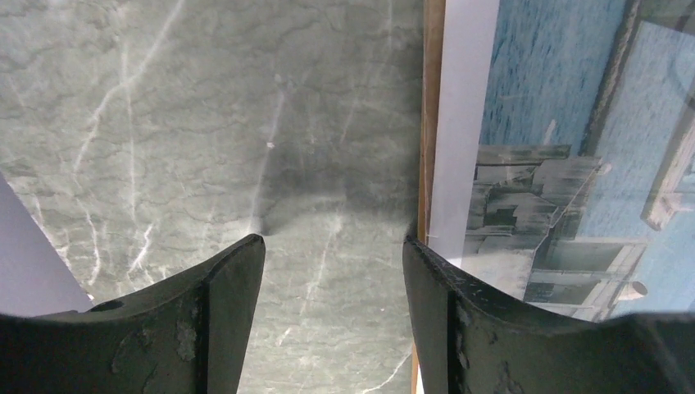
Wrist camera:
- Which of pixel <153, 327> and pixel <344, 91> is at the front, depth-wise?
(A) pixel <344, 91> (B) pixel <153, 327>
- B
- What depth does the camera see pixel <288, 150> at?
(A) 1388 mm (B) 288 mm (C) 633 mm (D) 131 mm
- D
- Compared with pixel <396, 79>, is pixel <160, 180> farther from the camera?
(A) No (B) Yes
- B
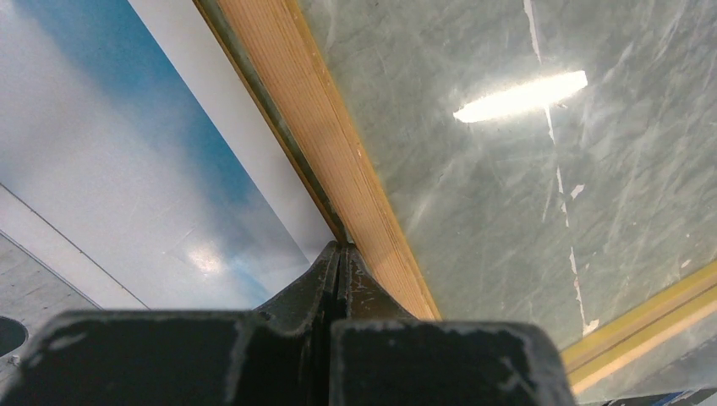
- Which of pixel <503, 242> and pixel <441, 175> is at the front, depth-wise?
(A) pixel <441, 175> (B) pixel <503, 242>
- A
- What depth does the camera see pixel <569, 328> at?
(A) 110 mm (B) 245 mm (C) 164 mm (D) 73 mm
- B
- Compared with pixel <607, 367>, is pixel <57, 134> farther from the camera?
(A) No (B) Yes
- A
